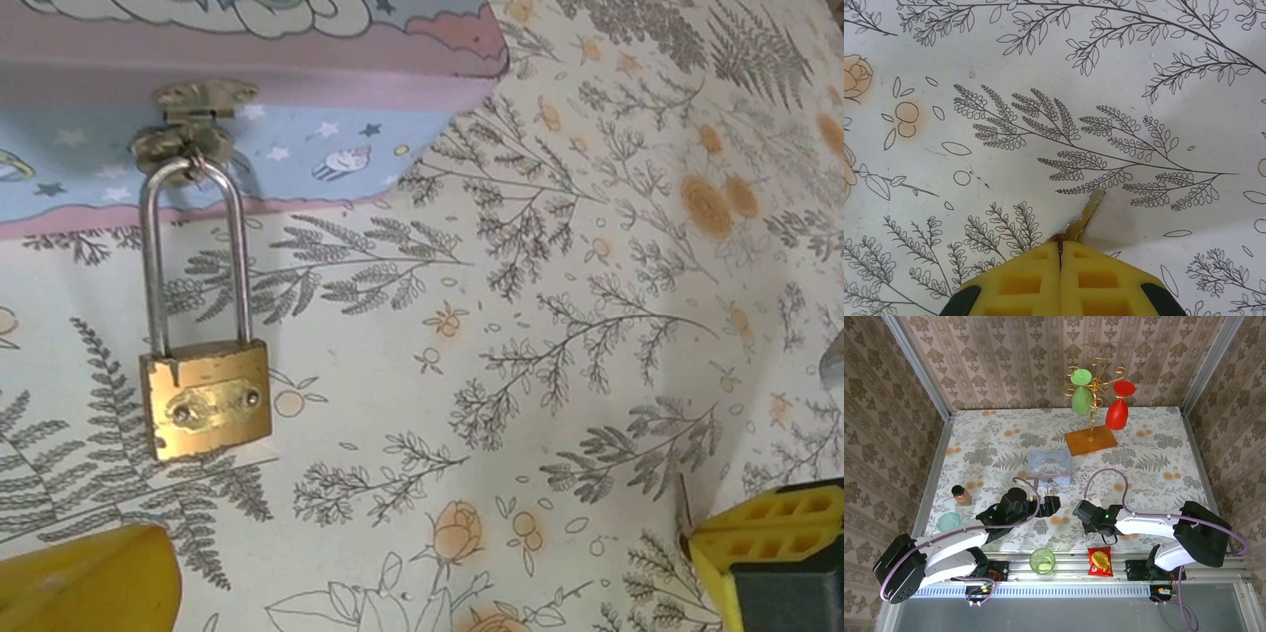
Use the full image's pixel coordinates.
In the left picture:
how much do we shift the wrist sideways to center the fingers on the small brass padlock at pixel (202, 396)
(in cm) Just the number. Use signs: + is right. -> -7.5
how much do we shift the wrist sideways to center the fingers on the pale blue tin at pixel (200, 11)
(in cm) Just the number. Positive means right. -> -6.4
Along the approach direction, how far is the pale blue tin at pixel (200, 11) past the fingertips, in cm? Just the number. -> 8.2
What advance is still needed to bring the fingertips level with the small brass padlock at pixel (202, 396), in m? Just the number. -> 0.069
